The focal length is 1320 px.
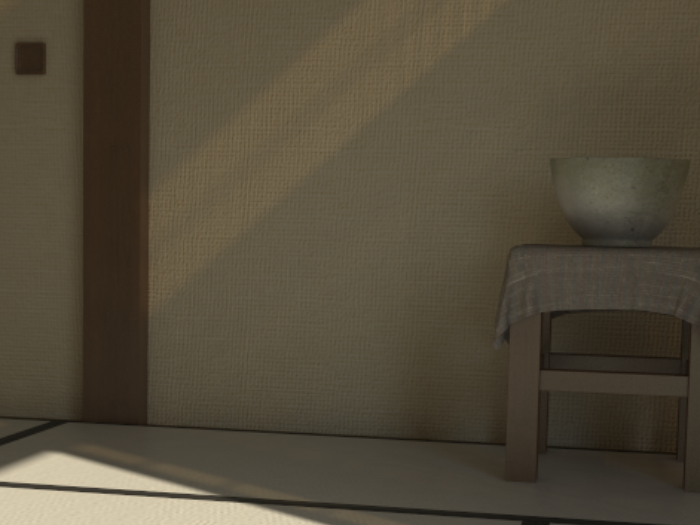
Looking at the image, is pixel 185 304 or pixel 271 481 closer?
pixel 271 481

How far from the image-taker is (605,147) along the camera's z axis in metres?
3.87

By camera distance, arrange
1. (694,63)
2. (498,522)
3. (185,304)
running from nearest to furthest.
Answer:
1. (498,522)
2. (694,63)
3. (185,304)

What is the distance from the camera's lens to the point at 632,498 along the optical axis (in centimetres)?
311

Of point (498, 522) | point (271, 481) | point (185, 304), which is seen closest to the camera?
point (498, 522)

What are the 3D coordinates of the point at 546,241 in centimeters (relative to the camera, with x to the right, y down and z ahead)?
(58, -6, 391)

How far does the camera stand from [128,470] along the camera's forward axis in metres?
3.33

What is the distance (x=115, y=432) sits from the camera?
3944 mm

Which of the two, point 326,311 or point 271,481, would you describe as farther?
point 326,311

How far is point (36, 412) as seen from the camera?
4258 mm

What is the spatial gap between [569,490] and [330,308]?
43.9 inches

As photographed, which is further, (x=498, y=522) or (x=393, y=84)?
(x=393, y=84)

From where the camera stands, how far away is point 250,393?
4.11 m

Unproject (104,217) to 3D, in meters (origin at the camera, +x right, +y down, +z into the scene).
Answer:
(-0.76, -0.14, 4.11)

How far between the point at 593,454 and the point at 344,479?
84 centimetres

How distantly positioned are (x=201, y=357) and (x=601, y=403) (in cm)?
124

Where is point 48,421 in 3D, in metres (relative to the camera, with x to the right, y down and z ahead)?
(-0.95, 0.50, 4.12)

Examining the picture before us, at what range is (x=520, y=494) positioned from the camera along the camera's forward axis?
3.14 meters

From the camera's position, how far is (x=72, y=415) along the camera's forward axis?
424 centimetres

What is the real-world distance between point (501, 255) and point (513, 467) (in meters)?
0.84

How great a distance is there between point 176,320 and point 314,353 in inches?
18.0

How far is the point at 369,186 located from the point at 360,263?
0.24 m

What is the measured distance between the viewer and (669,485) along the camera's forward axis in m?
3.29
